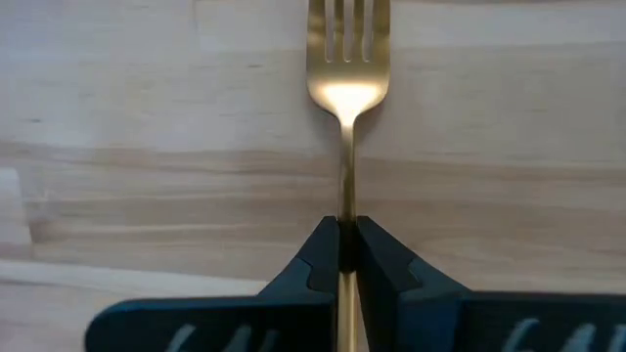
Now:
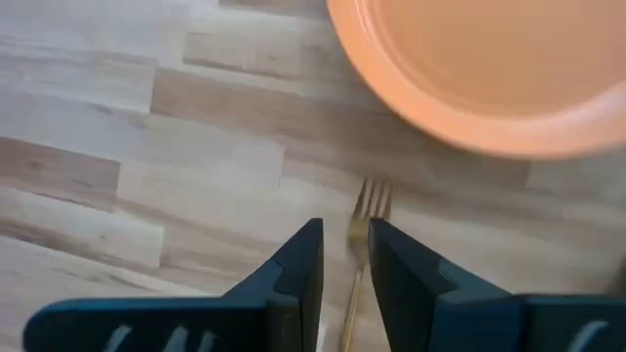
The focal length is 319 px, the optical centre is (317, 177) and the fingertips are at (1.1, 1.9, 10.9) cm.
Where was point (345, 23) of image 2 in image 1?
out of view
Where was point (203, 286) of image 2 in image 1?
[114, 261]
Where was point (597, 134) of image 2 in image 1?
out of view
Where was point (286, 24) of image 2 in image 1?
out of view
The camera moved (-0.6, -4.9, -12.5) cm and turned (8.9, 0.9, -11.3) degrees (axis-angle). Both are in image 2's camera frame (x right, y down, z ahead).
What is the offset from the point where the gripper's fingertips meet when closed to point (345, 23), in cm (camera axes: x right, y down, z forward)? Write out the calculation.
Same point in image 1: out of view, so can't triangulate
Depth by eye ~ 20.7 cm
Right of the camera = (x - centre x) * depth / focal length = (345 - 317) * 20.7 / 319 = 1.8 cm
Down from the camera = (y - centre y) * depth / focal length = (23 - 177) * 20.7 / 319 = -10.0 cm
Offset = (right, down, depth) - fingertips = (1.8, -10.0, 20.7) - (1.1, 1.9, 10.9) = (0.7, -11.9, 9.8) cm
If I closed now, would that point be between the fingertips? no
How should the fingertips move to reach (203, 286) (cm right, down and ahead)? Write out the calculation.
Same point in image 1: (114, 261)
Lens distortion: small
Corrected for the turn = (114, 261) rotated by (-8.9, -0.9, 11.3) degrees = (79, 272)
Shift in x = 79 - 203 = -124 px
Pixels from centre = 79 - 317 = -238 px
Depth = (focal length * move right - pixels from centre * move ahead) / shift = (319 * (-0.6) - (-238) * (-12.5)) / (-124) = (-191.4 - 2975) / (-124) = -3166.4 / (-124) = 25.5 cm
Right of the camera ~ -9.2 cm
Down from the camera ~ 8.9 cm
Offset = (right, down, depth) - fingertips = (-9.2, 8.9, 25.5) - (1.1, 1.9, 10.9) = (-10.3, 7.0, 14.6) cm
If I closed now, would that point be between the fingertips? no
